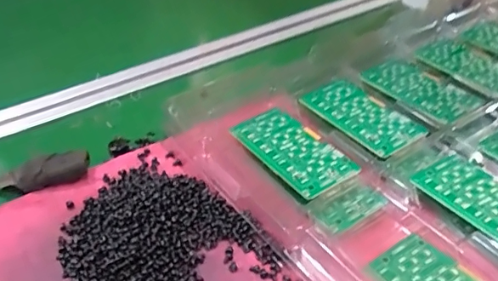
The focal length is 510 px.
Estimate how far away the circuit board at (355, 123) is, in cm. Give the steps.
Edge pixels: (299, 98), (427, 133)
Actual span ≈ 10.3 cm
Apparent span = √((427 − 299)² + (133 − 98)²) = 133 px
Distance = focal length × actual span / apparent span = 510 × 10.3 / 133 = 39.5 cm
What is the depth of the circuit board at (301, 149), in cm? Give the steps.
Edge pixels: (230, 129), (360, 169)
Actual span ≈ 9.7 cm
Apparent span = √((360 − 230)² + (169 − 129)²) = 136 px
Distance = focal length × actual span / apparent span = 510 × 9.7 / 136 = 36.4 cm
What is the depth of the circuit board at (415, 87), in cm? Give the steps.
Edge pixels: (361, 74), (484, 102)
Actual span ≈ 10.6 cm
Apparent span = √((484 − 361)² + (102 − 74)²) = 126 px
Distance = focal length × actual span / apparent span = 510 × 10.6 / 126 = 42.9 cm
